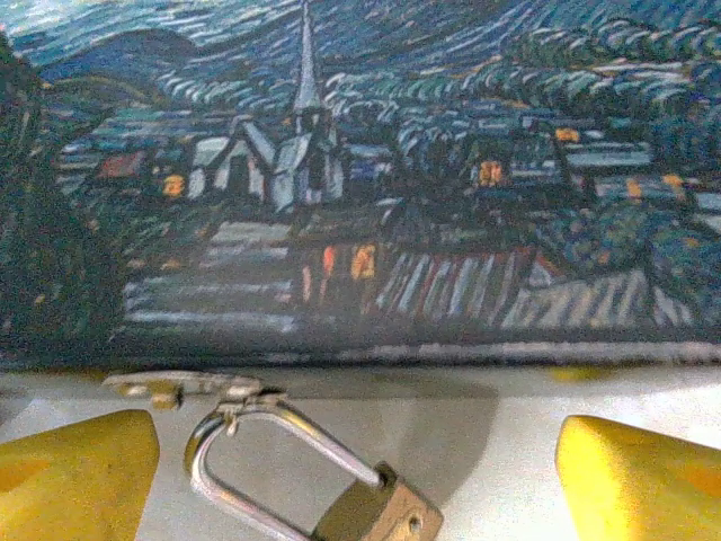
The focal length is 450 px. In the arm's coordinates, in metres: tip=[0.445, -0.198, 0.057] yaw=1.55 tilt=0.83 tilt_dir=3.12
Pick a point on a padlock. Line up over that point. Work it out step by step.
Padlock: at (377, 513)
Where the gripper would land: (356, 439)
Gap right in the image ~ 0.005 m
Gap up in the image ~ -0.017 m
Image right, in the arm's axes = (cos(yaw), sin(yaw)) = (cos(1.55), sin(1.55)) = (0.021, 1.000)
Image up, in the arm's axes = (-sin(yaw), cos(yaw)) = (-1.000, 0.021)
Move = gap right * image right + gap up * image up = 0.005 * (0.021, 1.000) + (-0.017) * (-1.000, 0.021) = (0.017, 0.005) m
New position = tip + move = (0.445, -0.198) + (0.017, 0.005) = (0.462, -0.193) m
Distance to move = sqrt(0.017**2 + 0.005**2) = 0.018 m
Lined up before moving (within 0.02 m)? 0.018 < 0.02, so yes
